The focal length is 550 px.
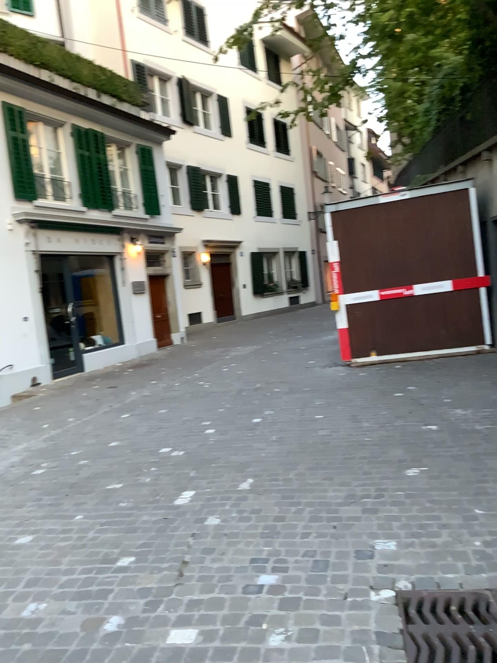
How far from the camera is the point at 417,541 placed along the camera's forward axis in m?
2.78

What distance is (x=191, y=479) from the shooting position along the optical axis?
4.12m

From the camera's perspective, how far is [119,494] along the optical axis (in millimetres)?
3969

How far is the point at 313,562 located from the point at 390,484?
1.03m

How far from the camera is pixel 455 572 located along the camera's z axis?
250 cm

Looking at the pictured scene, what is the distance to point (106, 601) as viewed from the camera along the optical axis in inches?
102

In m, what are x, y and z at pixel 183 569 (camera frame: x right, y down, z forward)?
(-0.32, 1.23, 2.77)

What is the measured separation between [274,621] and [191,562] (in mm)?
688

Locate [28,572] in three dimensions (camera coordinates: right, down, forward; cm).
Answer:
(-117, 132, 294)

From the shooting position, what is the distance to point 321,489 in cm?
360

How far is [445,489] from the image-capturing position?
333 cm

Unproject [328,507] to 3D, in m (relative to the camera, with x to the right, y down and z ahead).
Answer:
(0.49, 1.10, 3.30)

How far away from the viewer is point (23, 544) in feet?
10.8

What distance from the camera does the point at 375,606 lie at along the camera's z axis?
2297mm
